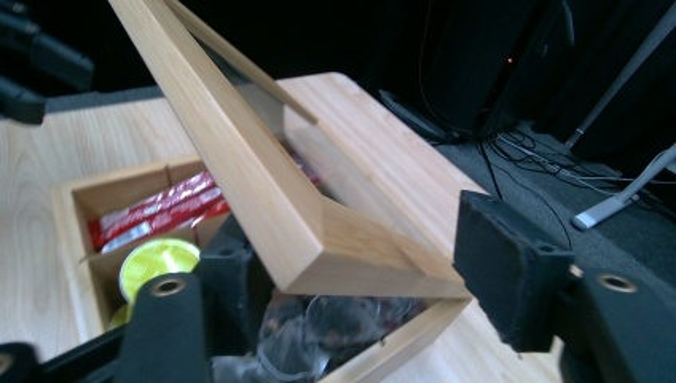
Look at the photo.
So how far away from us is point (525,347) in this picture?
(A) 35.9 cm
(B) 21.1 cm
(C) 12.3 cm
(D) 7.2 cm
(D) 7.2 cm
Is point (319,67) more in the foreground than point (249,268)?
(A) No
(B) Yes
(A) No
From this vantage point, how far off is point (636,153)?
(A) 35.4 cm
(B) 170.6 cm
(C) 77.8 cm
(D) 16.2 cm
(B) 170.6 cm
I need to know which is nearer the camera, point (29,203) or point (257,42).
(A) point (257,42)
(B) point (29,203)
(B) point (29,203)
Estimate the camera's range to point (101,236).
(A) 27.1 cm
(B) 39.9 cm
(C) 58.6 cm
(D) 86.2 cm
(A) 27.1 cm
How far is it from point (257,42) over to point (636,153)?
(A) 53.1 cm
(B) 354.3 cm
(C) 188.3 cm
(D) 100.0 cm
(C) 188.3 cm
